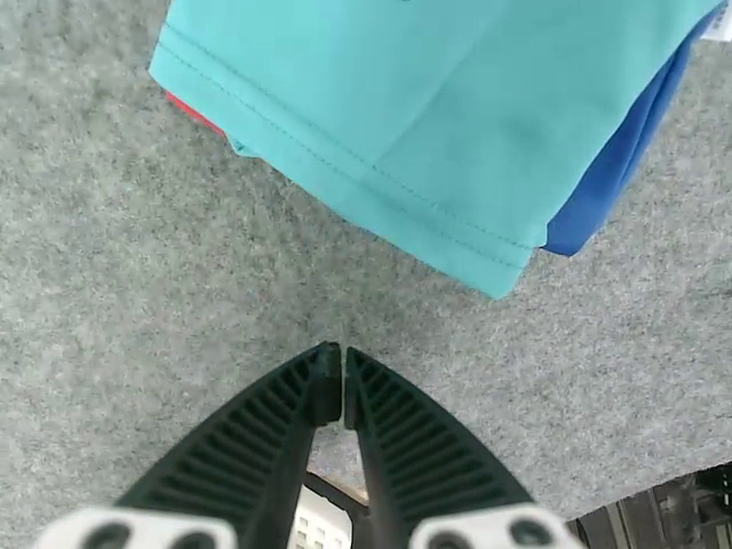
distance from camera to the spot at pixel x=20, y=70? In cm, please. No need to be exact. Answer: 21 centimetres
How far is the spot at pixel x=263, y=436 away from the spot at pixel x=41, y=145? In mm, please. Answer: 187 millimetres
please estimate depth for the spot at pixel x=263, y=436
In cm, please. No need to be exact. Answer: 10 centimetres
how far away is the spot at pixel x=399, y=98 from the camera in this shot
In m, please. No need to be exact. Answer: 0.15 metres
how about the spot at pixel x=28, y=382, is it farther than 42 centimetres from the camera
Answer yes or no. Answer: no
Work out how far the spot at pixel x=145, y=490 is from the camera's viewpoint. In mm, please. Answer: 81 millimetres
